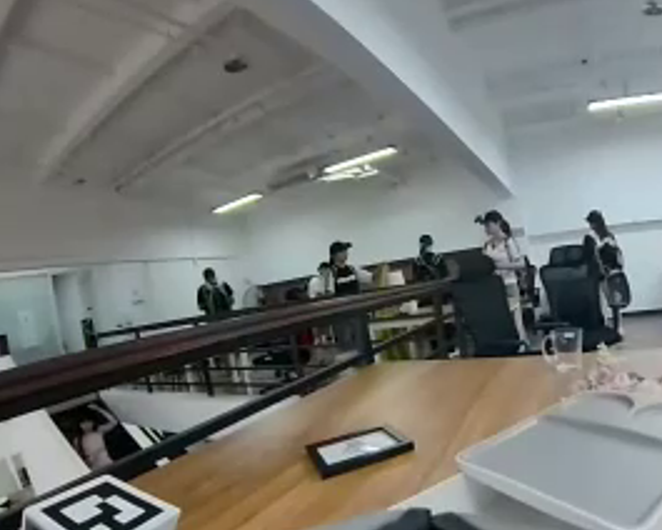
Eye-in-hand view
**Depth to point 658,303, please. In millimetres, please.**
Roughly 4021 millimetres.

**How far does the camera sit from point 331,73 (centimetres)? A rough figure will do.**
Roughly 417 centimetres.

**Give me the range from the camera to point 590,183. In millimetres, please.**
Roughly 4705 millimetres.

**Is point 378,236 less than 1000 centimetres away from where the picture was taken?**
Yes.

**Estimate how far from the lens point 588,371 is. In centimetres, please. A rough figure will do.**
Roughly 74 centimetres.

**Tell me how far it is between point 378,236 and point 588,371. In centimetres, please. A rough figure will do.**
Roughly 534 centimetres.

